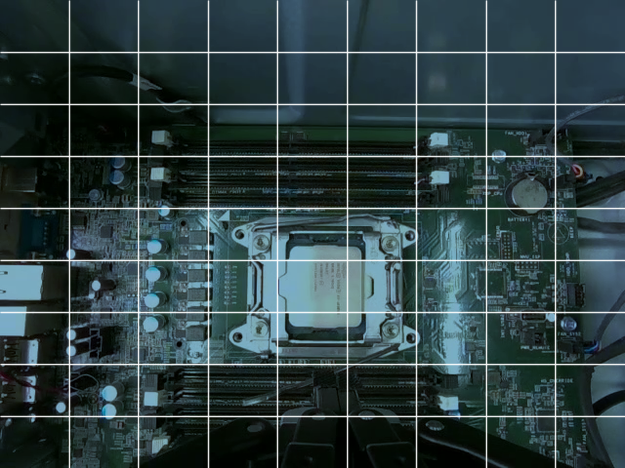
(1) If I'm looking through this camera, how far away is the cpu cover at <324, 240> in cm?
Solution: 21.1
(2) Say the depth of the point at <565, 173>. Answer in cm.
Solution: 21.8
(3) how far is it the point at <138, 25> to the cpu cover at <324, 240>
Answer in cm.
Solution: 12.8
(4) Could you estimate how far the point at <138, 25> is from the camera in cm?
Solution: 14.1
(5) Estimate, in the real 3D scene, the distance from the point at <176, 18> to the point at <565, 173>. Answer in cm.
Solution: 21.4
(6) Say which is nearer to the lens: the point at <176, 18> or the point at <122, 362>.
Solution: point at <176, 18>
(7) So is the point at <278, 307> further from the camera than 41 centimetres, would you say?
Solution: no
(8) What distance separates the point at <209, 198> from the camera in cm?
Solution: 21.5
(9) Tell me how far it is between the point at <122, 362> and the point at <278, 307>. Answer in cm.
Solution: 9.0
